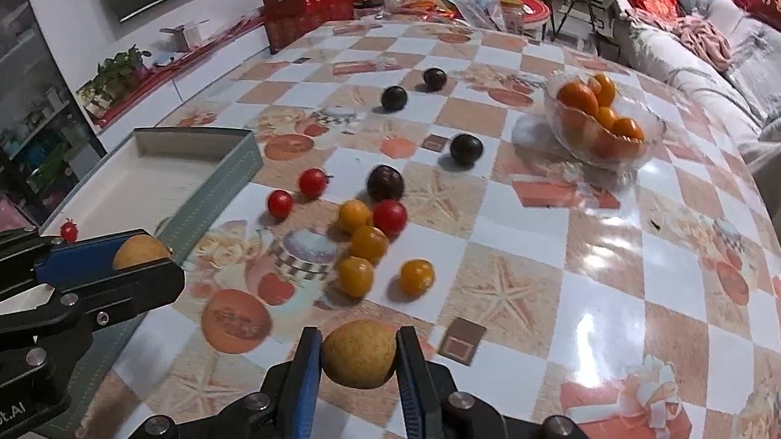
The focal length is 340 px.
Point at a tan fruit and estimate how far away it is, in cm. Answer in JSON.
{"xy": [357, 350], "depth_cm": 10.6}
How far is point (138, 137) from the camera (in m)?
0.332
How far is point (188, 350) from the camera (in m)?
0.185
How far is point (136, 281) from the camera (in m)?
0.102
